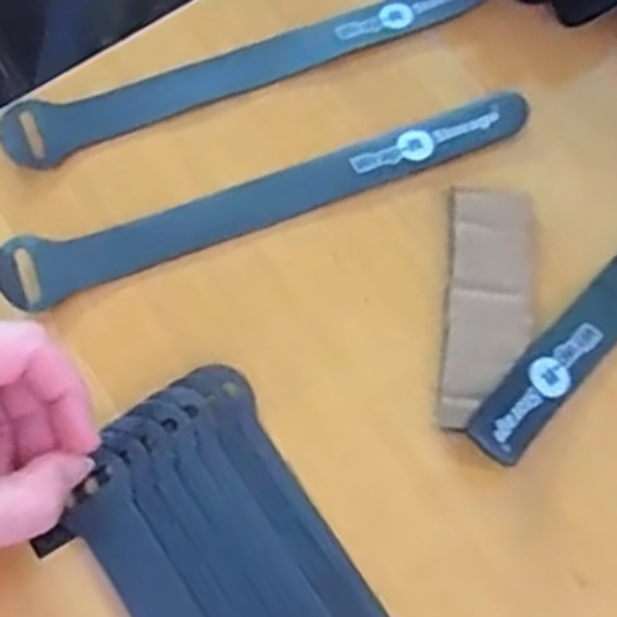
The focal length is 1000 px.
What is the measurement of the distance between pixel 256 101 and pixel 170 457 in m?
0.143

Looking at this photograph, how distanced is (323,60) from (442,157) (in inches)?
2.51

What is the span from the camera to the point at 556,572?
0.321 m

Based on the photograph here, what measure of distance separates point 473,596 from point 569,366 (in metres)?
0.081

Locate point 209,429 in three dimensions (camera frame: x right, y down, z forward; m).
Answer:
(-0.032, 0.040, 0.329)

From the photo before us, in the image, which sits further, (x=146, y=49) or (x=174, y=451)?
(x=146, y=49)

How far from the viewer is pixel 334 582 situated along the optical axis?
0.316 metres

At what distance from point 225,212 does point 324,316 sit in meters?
0.054

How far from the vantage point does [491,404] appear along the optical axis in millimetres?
324

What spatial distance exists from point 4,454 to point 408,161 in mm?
176

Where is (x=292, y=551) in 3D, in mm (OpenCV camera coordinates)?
(-5, 76, 319)

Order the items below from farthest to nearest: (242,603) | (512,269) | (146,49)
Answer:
1. (146,49)
2. (512,269)
3. (242,603)

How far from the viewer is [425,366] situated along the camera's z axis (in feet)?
1.109

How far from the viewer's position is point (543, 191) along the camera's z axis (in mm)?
368

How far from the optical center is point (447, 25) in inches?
15.69

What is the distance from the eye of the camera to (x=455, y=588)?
32.1 centimetres

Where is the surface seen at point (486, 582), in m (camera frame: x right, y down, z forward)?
(0.055, 0.085, 0.321)

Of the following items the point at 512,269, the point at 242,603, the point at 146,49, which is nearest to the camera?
the point at 242,603

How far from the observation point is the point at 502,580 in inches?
12.65

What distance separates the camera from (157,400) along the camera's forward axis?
1.084 ft

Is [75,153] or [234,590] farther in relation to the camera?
[75,153]

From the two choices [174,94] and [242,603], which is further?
[174,94]

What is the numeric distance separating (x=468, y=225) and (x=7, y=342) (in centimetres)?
16.3
